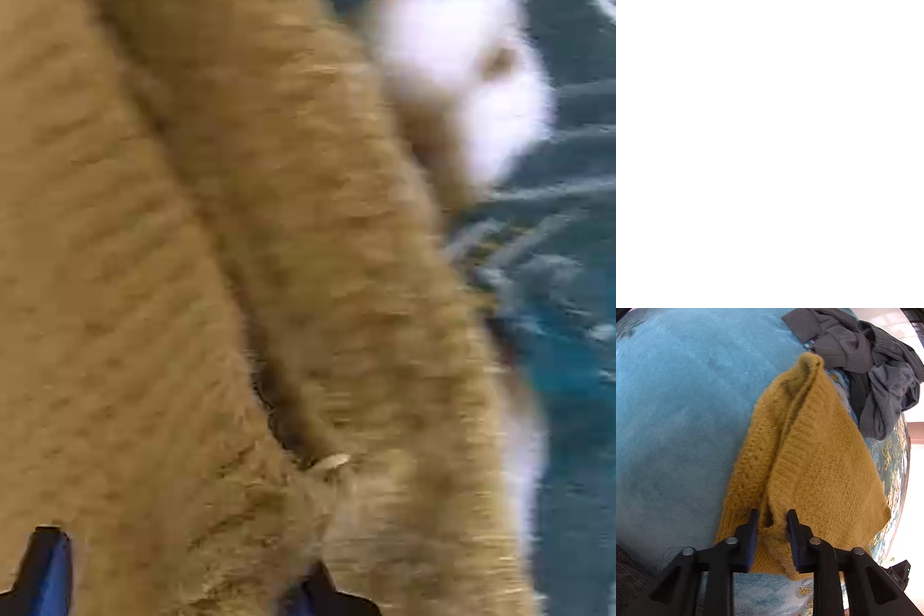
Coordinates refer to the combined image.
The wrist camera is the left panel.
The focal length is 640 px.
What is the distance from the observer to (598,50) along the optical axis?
11.0cm

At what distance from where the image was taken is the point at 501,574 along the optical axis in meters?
0.114

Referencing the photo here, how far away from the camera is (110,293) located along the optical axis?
13.0 cm

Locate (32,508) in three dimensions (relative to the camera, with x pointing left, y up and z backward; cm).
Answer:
(6.9, -5.1, -14.6)

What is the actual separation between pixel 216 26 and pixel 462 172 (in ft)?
0.192

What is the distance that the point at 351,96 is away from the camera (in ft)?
0.388

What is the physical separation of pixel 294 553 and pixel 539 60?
105 mm

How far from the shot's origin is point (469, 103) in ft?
0.404

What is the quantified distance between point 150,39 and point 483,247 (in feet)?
0.276

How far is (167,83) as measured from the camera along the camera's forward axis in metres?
0.131

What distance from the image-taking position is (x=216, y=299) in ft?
0.394

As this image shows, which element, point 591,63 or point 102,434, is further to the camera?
point 102,434

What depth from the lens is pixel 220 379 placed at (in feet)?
0.385

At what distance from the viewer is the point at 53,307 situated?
0.137 meters

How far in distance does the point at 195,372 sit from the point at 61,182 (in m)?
0.053

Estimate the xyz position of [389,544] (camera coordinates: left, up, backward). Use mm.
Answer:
(-18, -46, -120)

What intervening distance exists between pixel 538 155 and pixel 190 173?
71mm

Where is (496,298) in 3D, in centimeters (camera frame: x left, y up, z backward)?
(-3.7, 0.3, -12.3)

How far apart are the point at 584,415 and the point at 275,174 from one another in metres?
0.076
